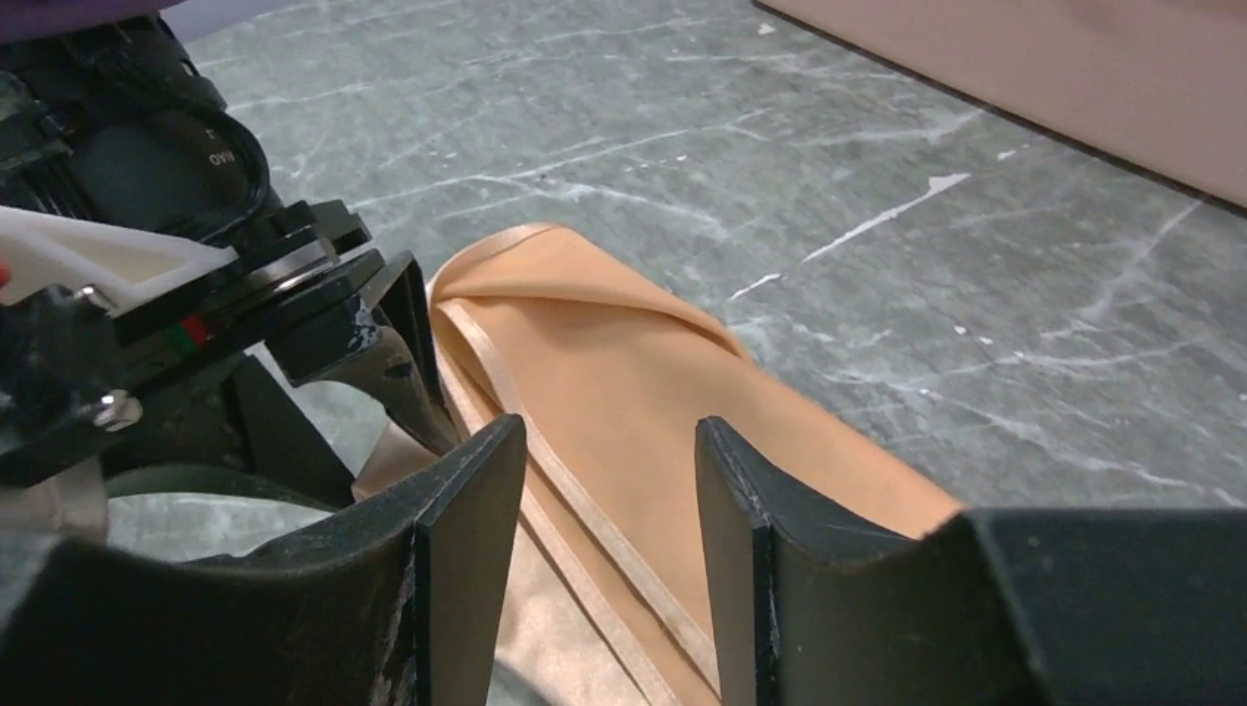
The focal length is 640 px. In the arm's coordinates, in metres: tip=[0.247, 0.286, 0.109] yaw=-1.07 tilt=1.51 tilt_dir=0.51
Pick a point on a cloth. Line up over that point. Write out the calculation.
Cloth: pixel (574, 349)
Spot straight below the gripper: (661, 562)
Gap right in the picture ~ -0.035 m
Gap up in the picture ~ 0.094 m
Picture right, in the arm's axes = (cos(yaw), sin(yaw)) = (cos(-1.07), sin(-1.07)) = (0.480, -0.877)
Picture up, in the arm's axes = (-sin(yaw), cos(yaw)) = (0.877, 0.480)
Move = gap right * picture right + gap up * picture up = -0.035 * (0.480, -0.877) + 0.094 * (0.877, 0.480) = (0.066, 0.076) m
Target = tip + move = (0.247, 0.286) + (0.066, 0.076) = (0.313, 0.362) m
Length of the move = sqrt(0.066**2 + 0.076**2) = 0.101 m
Lined up before moving (within 0.02 m)? 0.101 >= 0.02, so no
